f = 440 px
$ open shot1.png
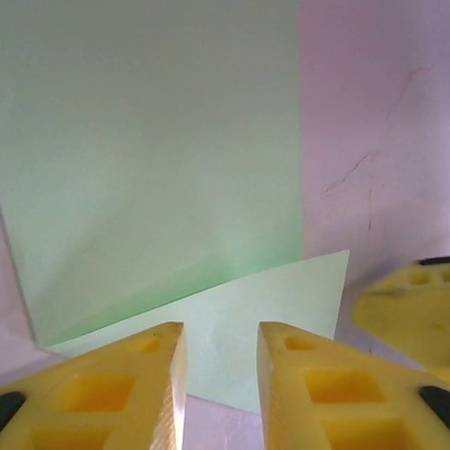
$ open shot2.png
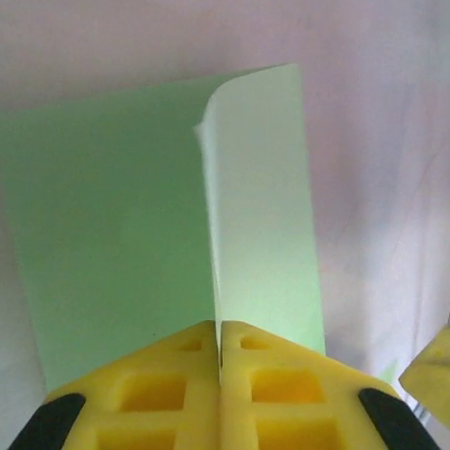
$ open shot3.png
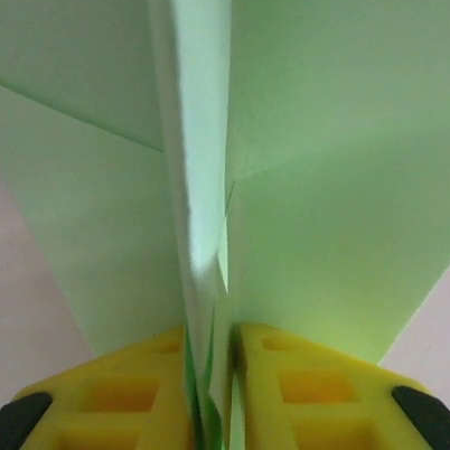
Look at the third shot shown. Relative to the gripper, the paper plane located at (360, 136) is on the right.
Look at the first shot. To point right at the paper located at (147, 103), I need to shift 20 mm to the left and 40 mm up.
